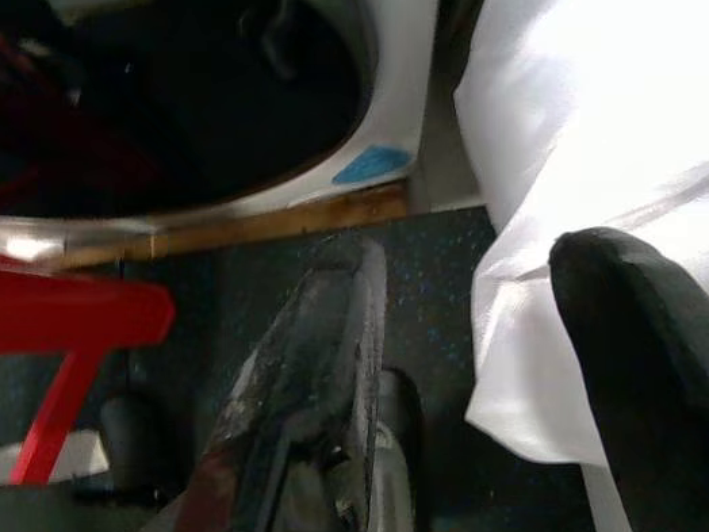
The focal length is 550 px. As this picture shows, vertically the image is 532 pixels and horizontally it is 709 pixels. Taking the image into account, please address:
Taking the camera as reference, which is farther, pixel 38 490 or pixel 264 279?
pixel 264 279

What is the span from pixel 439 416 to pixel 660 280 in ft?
1.918

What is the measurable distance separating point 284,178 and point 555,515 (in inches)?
18.94

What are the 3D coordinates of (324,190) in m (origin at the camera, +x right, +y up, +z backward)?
(-0.038, 0.100, -0.711)

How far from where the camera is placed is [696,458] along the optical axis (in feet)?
0.201

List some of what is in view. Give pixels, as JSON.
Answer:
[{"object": "white bag", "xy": [654, 98]}]

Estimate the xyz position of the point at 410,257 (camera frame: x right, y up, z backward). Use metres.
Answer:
(0.069, 0.011, -0.655)

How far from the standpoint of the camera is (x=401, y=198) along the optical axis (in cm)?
74.8

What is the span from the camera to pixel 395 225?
2.181ft

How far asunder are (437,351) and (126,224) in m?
0.428

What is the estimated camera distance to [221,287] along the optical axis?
68.5 cm

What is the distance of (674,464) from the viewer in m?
0.065

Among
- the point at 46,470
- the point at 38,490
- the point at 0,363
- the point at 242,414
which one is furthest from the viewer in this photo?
the point at 0,363

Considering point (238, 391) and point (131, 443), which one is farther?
point (131, 443)

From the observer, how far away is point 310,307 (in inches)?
2.81

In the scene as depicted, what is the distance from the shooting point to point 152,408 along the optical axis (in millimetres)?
668

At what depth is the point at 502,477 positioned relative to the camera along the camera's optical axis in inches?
24.19
